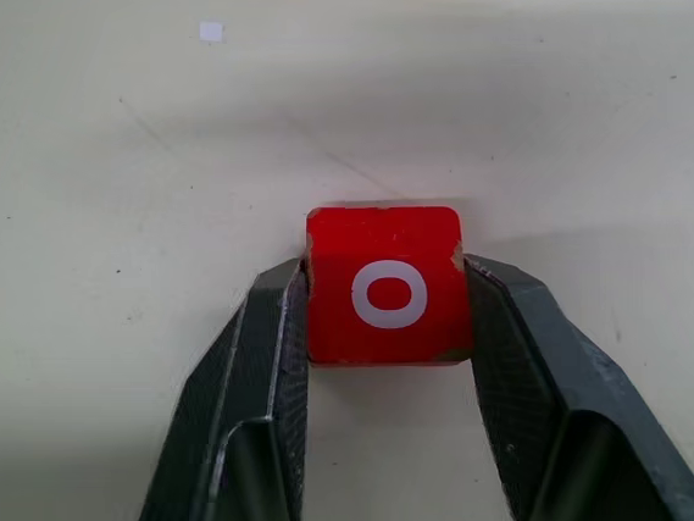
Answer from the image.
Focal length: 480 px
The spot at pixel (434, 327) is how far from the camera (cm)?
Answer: 9.2 cm
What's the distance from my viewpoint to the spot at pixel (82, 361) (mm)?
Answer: 99 mm
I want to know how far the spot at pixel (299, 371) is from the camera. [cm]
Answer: 7.9 cm
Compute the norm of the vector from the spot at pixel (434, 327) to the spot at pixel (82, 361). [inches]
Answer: 2.9 in
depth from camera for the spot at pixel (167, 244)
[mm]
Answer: 106 mm
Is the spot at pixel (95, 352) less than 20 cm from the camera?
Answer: yes
